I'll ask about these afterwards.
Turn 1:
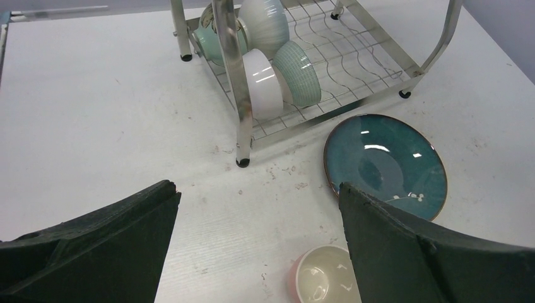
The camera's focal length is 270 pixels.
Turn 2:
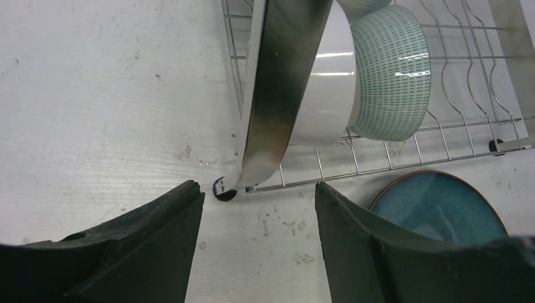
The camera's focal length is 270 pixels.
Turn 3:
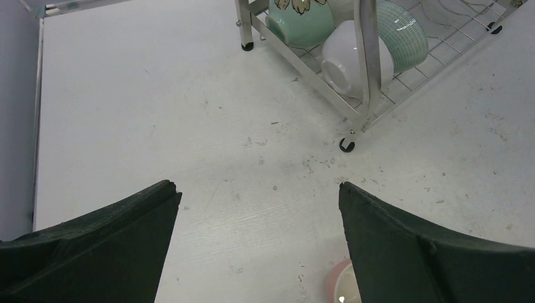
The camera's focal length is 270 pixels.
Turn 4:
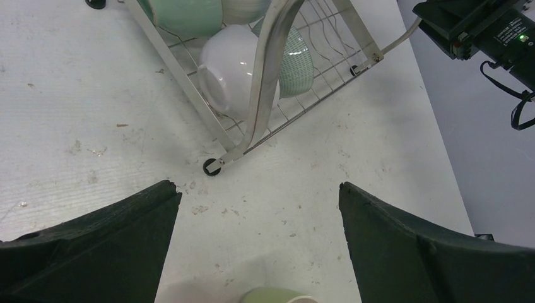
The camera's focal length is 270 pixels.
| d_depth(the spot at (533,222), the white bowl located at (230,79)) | 0.314 m |
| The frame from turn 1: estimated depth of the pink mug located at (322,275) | 0.386 m |
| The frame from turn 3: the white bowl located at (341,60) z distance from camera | 0.357 m |
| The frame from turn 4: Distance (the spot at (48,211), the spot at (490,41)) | 0.572 m |
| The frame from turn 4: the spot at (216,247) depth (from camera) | 0.350 m |
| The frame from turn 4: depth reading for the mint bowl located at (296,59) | 0.328 m |
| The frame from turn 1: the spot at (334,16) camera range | 0.664 m |
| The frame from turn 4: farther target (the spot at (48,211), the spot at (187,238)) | the spot at (187,238) |
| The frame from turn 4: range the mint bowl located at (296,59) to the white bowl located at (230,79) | 0.093 m |
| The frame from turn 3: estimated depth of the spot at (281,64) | 0.495 m |
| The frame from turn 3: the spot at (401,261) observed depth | 0.078 m |
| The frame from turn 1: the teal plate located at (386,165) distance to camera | 0.479 m |
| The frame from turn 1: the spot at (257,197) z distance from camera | 0.440 m |
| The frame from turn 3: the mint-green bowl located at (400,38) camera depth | 0.360 m |
